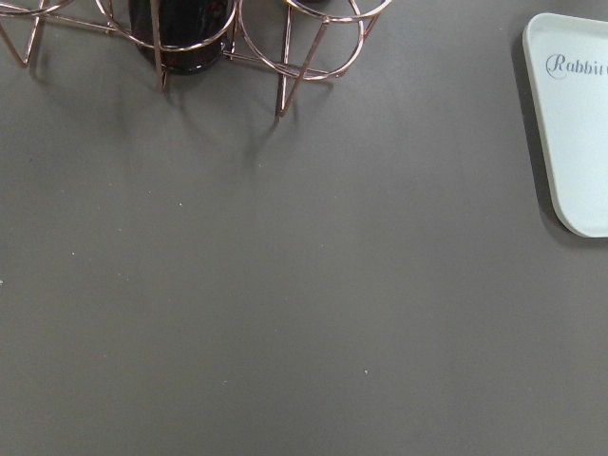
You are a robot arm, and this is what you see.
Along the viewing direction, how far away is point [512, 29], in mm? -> Looks like 427 mm.
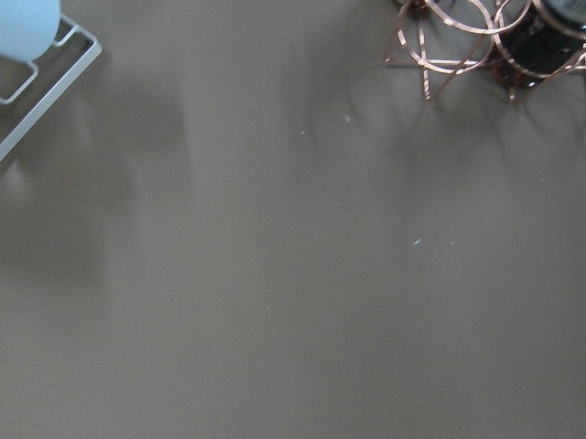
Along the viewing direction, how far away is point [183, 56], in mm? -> Looks like 415 mm.
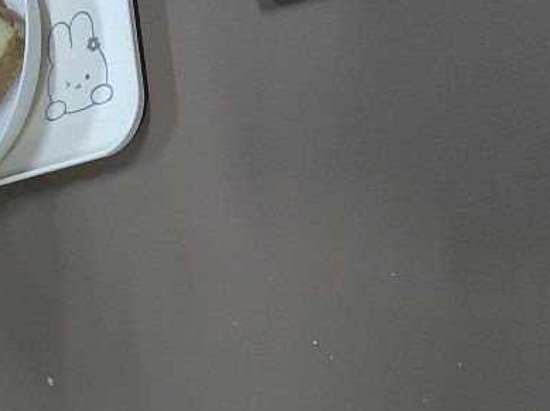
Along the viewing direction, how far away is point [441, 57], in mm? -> Looks like 310 mm.
